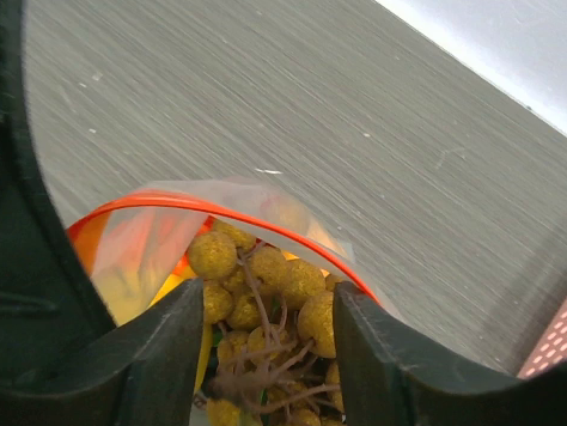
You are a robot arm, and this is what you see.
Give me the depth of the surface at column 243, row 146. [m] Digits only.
0.445
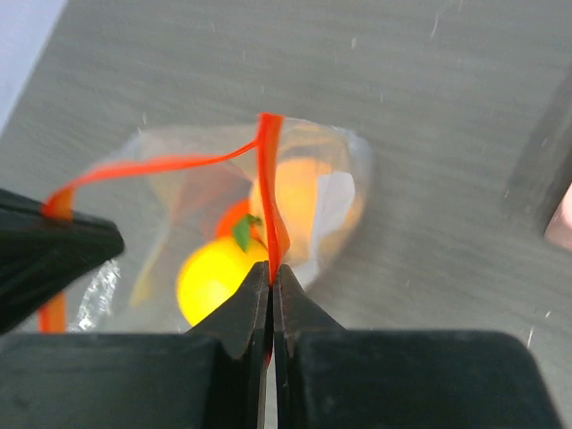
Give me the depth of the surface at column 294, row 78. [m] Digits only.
0.438
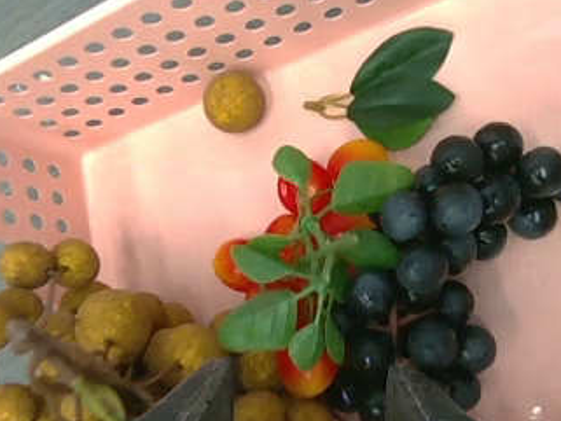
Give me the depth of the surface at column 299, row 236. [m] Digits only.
0.248
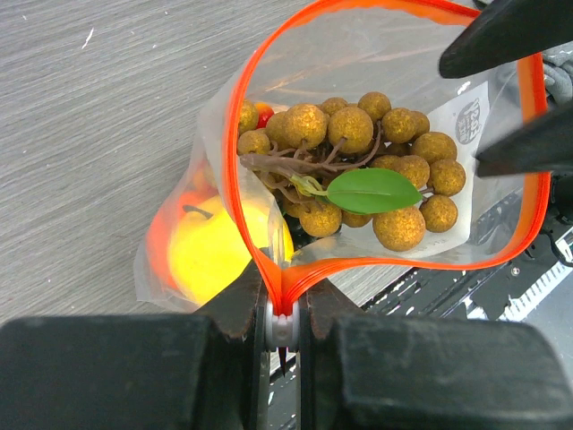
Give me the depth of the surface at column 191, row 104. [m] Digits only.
0.359
